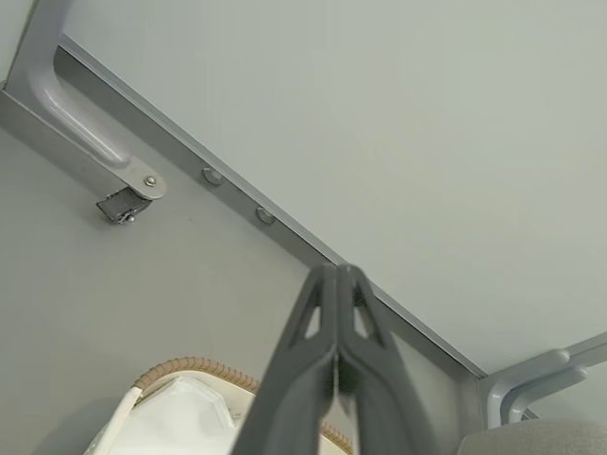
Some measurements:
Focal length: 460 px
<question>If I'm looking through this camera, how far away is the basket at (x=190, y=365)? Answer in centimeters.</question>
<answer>About 41 cm.</answer>
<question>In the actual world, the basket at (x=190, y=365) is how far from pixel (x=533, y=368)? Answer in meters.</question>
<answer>About 0.69 m.</answer>
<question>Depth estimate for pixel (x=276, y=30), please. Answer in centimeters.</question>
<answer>About 56 cm.</answer>
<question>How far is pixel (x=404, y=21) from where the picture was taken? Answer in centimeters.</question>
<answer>About 53 cm.</answer>
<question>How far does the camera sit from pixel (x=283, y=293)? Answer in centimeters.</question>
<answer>About 74 cm.</answer>
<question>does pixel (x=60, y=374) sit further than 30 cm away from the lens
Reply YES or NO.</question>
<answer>YES.</answer>
